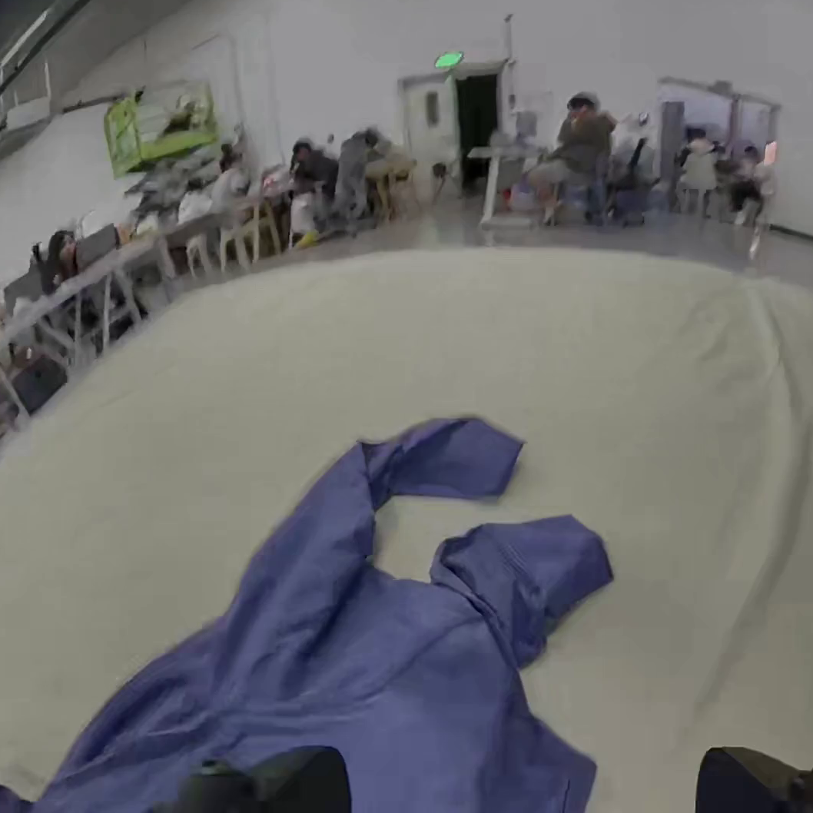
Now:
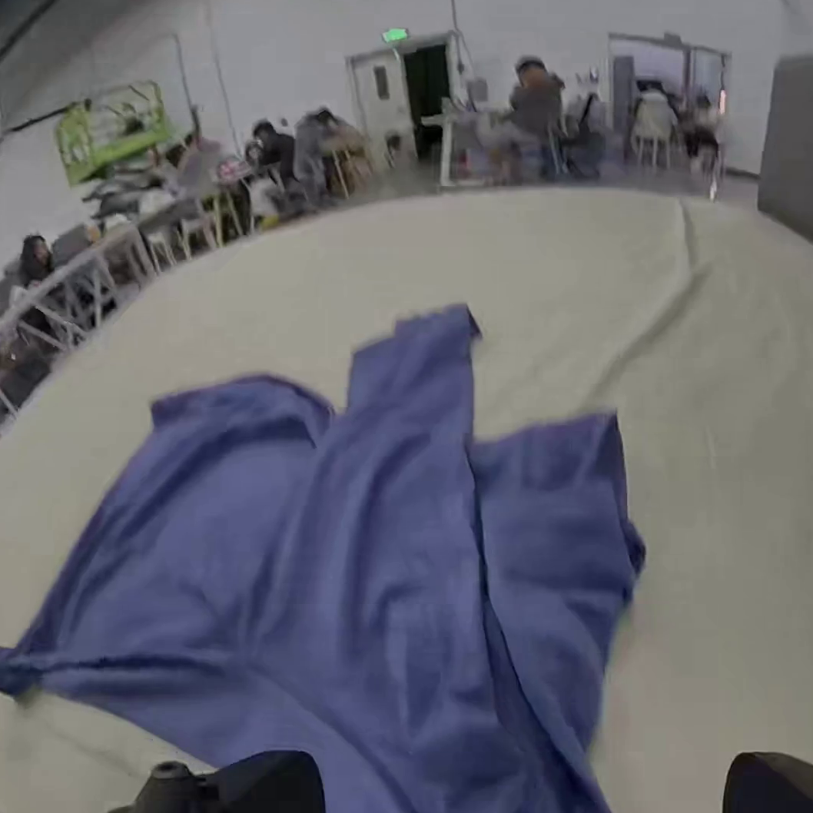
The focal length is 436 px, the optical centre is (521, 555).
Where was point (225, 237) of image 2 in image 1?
[261, 251]
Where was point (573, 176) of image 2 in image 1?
[619, 224]
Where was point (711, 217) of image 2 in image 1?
[794, 316]
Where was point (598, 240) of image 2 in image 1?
[680, 359]
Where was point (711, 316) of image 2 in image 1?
out of view
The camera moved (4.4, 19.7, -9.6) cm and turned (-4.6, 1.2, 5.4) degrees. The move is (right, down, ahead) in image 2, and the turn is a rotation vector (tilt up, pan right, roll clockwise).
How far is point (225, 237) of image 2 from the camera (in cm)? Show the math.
Same point in image 1: (261, 251)
Lens distortion: too large to triangulate
Estimated depth ~ 311.2 cm
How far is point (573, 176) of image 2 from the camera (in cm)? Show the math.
Same point in image 1: (619, 224)
Lens distortion: too large to triangulate
Estimated depth ~ 326.8 cm
